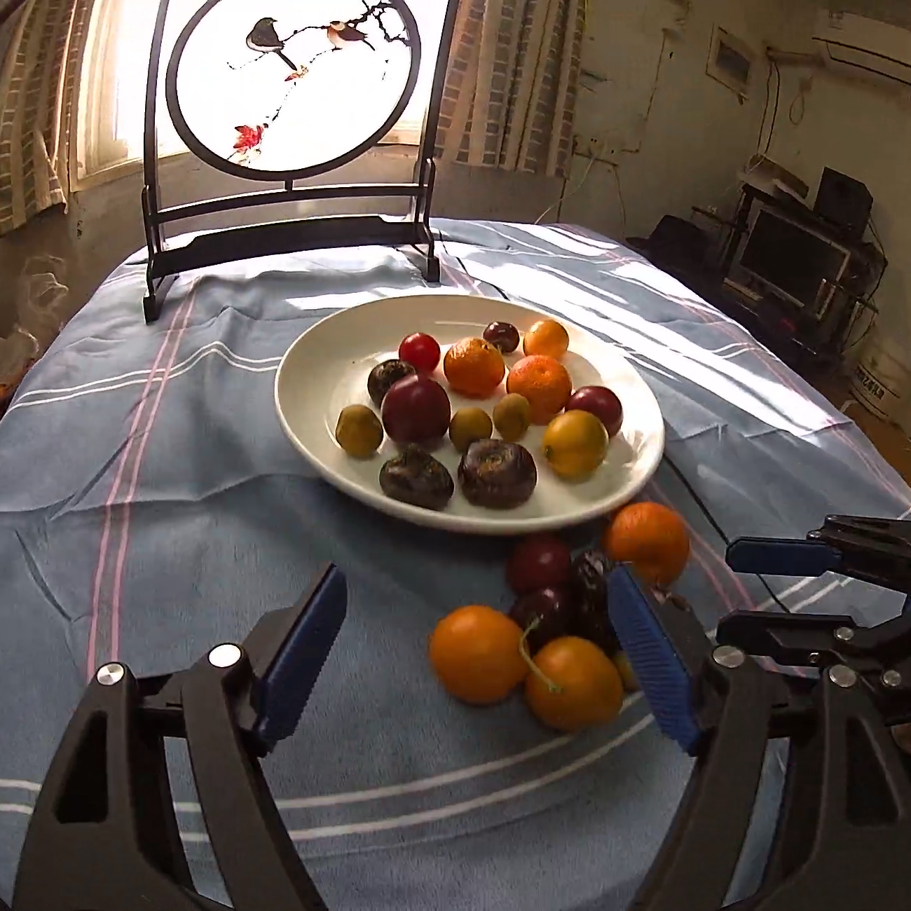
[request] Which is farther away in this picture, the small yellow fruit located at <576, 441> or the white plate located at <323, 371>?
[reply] the white plate
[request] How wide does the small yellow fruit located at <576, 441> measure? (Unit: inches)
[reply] roughly 1.6 inches
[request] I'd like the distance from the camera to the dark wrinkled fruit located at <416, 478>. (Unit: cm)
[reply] roughly 20.9 centimeters
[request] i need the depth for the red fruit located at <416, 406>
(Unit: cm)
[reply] roughly 23.8 centimeters
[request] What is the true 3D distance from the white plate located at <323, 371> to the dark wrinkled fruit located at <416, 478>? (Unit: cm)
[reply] roughly 13.1 centimeters
